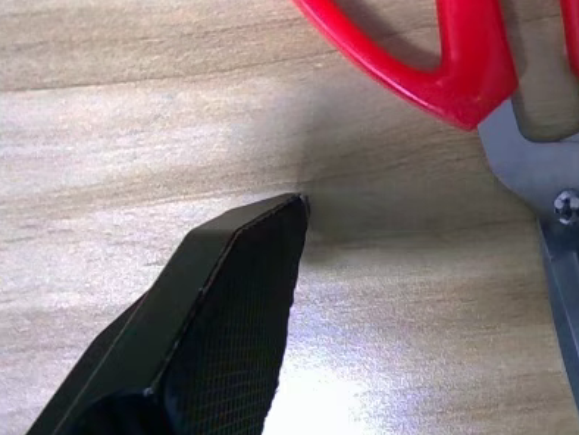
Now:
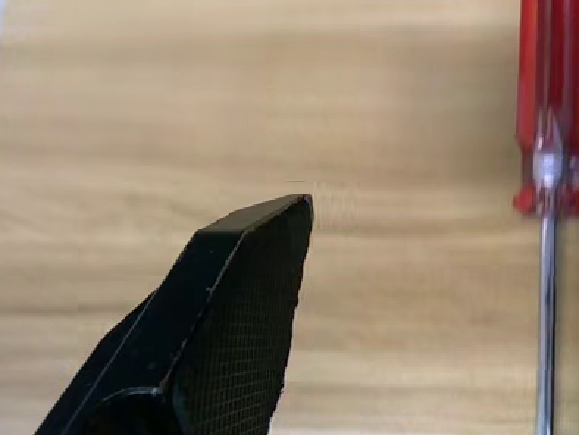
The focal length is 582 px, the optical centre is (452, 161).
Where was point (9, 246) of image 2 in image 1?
out of view
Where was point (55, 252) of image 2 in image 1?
out of view
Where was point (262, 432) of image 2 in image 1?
on the gripper
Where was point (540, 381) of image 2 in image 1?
out of view
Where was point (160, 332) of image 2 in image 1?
on the gripper
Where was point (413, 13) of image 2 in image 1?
out of view
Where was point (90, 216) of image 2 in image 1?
out of view
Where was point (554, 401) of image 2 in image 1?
out of view
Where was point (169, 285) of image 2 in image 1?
on the gripper
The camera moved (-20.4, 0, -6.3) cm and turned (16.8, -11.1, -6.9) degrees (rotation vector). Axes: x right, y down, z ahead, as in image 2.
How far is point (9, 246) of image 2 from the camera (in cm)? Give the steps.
Match in image 1: out of view, so can't triangulate
Depth ≈ 20.9 cm
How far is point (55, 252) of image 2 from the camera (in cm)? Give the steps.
Match in image 1: out of view, so can't triangulate
Depth ≈ 20.6 cm
